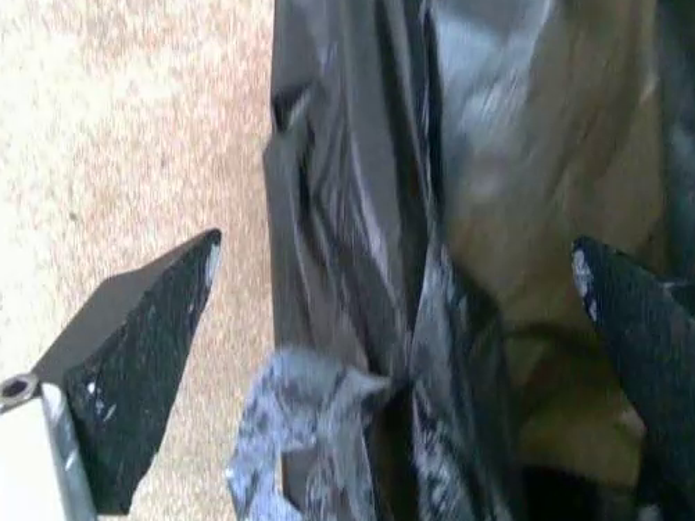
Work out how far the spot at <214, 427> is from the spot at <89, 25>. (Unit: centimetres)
28.3
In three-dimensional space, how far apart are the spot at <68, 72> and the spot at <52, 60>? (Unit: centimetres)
1.6
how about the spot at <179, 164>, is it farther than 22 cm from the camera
Yes.
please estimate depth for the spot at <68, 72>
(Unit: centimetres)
38.5
